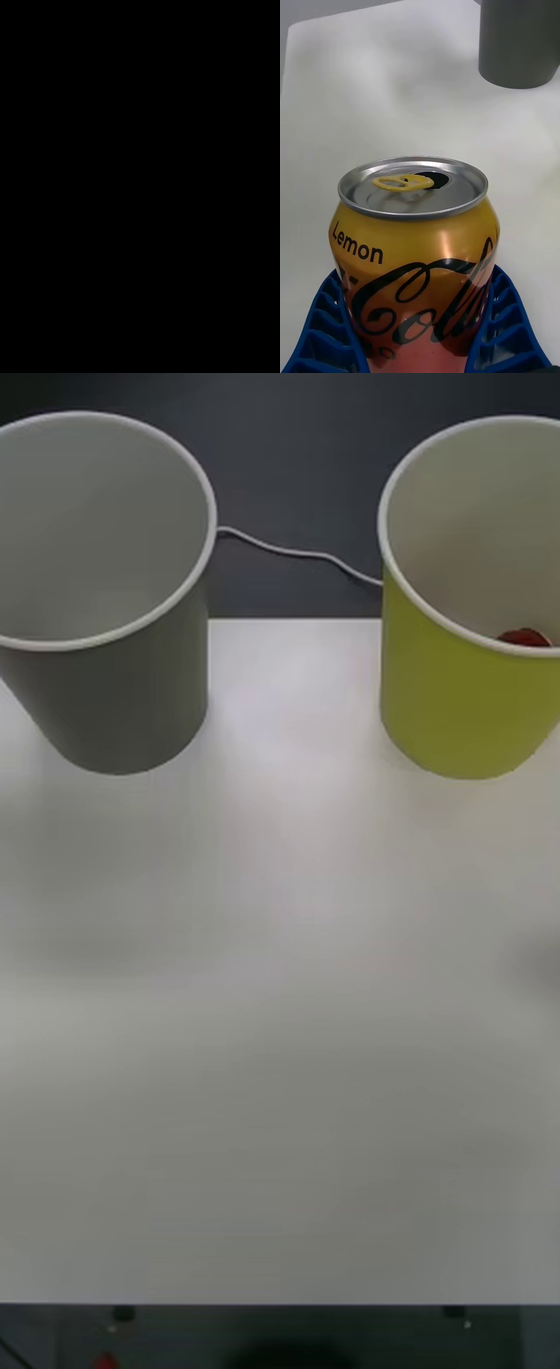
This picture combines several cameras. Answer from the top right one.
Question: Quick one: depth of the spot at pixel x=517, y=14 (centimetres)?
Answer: Approximately 35.4 centimetres

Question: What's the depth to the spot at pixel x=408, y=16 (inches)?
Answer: Approximately 29.1 inches

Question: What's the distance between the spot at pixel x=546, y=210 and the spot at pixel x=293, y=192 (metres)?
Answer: Approximately 0.356 metres

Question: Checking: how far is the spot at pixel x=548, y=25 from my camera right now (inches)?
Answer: Approximately 14.0 inches

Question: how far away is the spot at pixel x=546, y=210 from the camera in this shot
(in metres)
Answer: Approximately 0.294 metres

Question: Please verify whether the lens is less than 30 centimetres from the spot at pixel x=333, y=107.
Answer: No

